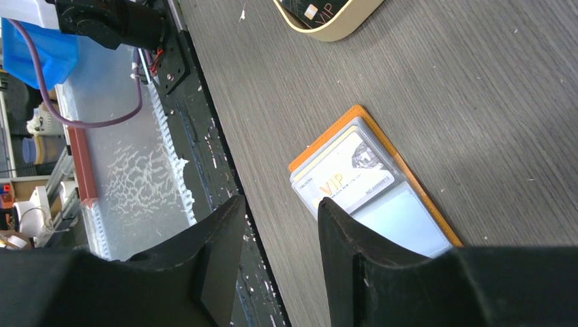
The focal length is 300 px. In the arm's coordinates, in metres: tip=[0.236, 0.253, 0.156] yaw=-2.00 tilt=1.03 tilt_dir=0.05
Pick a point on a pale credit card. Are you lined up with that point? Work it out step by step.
Pale credit card: pixel (347, 176)
Spot straight below the gripper: (373, 186)
Error right in the picture ≈ -0.023 m
Error up in the picture ≈ 0.008 m
Picture right, in the arm's axes = (cos(yaw), sin(yaw)) = (cos(-2.00), sin(-2.00)) = (-0.416, -0.909)
Picture up, in the arm's axes = (-sin(yaw), cos(yaw)) = (0.909, -0.416)
Move = error right × picture right + error up × picture up = -0.023 × (-0.416, -0.909) + 0.008 × (0.909, -0.416) = (0.017, 0.018) m
Target = tip + move = (0.236, 0.253) + (0.017, 0.018) = (0.253, 0.271) m
Distance to move = √(0.017² + 0.018²) = 0.025 m
Lined up (within 0.02 m)? 0.025 ≥ 0.02, so no
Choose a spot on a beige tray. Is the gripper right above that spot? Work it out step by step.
Beige tray: pixel (347, 23)
Spot straight below the gripper: (373, 186)
Error right in the picture ≈ -0.018 m
Error up in the picture ≈ 0.140 m
Picture right, in the arm's axes = (cos(yaw), sin(yaw)) = (cos(-2.00), sin(-2.00)) = (-0.416, -0.909)
Picture up, in the arm's axes = (-sin(yaw), cos(yaw)) = (0.909, -0.416)
Move = error right × picture right + error up × picture up = -0.018 × (-0.416, -0.909) + 0.140 × (0.909, -0.416) = (0.135, -0.042) m
Target = tip + move = (0.236, 0.253) + (0.135, -0.042) = (0.371, 0.211) m
Distance to move = √(0.135² + (-0.042)²) = 0.141 m
Lined up (within 0.02 m)? 0.141 ≥ 0.02, so no
